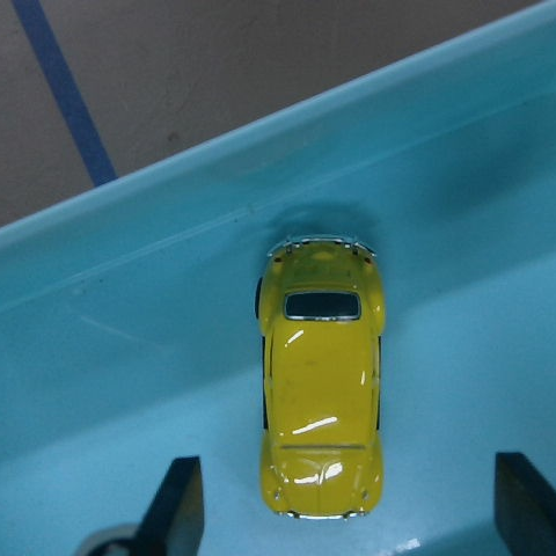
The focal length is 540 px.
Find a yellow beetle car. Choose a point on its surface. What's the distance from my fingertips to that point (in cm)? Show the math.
Where the fingertips would meet: pixel (345, 472), depth ≈ 16.0 cm
Yellow beetle car: pixel (320, 307), depth ≈ 18.0 cm
Forward = object depth - fingertip depth = 18.0 - 16.0 = 2.0 cm
Right of the fingertips ≈ -0.7 cm
Down from the fingertips ≈ -4.8 cm
Distance = √(forward² + right² + down²) = √(2.0² + (-0.7)² + (-4.8)²) = 5.2 cm
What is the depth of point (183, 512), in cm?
13.2
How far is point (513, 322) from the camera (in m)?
0.218
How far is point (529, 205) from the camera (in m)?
0.212
